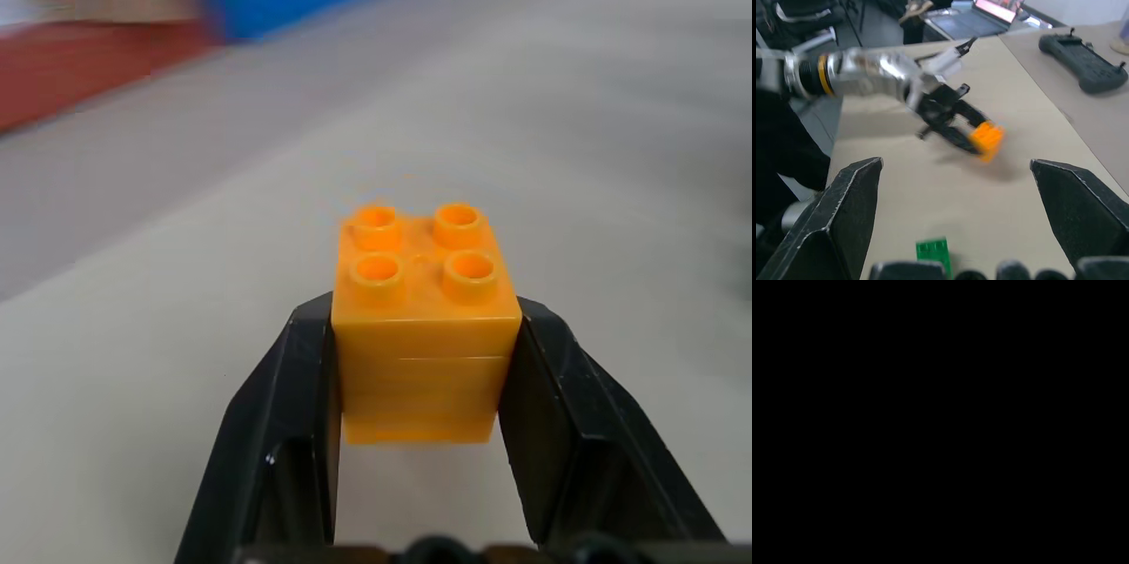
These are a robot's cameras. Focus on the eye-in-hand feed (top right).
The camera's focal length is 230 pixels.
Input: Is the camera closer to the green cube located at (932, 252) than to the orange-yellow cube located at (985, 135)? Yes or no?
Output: yes
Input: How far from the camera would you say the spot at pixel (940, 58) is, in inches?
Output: 12.0 inches
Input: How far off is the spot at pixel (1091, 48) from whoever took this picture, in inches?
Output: 21.8 inches
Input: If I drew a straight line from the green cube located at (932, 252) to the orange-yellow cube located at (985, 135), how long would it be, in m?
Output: 0.152 meters
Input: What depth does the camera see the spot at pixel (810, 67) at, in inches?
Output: 12.8 inches
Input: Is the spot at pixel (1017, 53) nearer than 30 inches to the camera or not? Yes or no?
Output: yes
